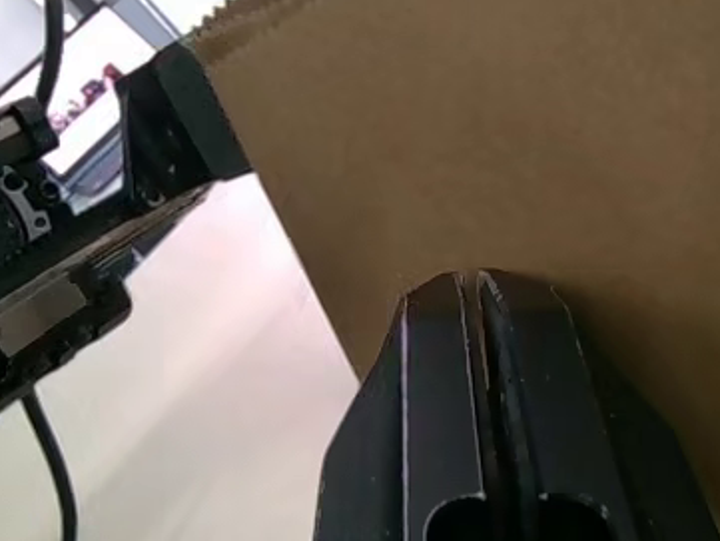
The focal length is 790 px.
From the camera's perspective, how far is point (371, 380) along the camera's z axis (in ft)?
0.254

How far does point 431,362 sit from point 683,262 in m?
0.030

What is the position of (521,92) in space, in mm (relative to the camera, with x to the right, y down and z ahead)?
(19, -21, 92)

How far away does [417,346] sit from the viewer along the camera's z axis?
0.077m

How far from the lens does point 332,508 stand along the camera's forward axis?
0.067 meters

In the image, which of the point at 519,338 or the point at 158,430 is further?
the point at 158,430

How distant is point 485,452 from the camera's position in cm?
6.7

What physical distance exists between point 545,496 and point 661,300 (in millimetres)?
30

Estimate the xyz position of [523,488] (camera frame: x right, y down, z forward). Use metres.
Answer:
(0.013, 0.018, 0.064)

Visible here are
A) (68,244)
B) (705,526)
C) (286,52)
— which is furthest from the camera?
(68,244)

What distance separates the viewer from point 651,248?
85 millimetres

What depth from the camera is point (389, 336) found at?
0.082 meters

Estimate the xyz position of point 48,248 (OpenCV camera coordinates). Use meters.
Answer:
(-0.061, -0.004, 0.158)

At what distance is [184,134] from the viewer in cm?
18.1

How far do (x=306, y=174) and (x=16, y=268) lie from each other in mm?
73

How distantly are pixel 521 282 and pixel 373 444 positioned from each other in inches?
1.14

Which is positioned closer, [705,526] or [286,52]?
[705,526]

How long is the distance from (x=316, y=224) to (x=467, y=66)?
0.104 ft

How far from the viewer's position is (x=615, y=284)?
0.085 meters

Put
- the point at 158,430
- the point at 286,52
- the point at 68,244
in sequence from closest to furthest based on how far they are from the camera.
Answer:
1. the point at 286,52
2. the point at 68,244
3. the point at 158,430

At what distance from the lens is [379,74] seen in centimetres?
10.0

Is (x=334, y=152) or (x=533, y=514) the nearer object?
(x=533, y=514)

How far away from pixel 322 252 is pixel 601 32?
0.164ft
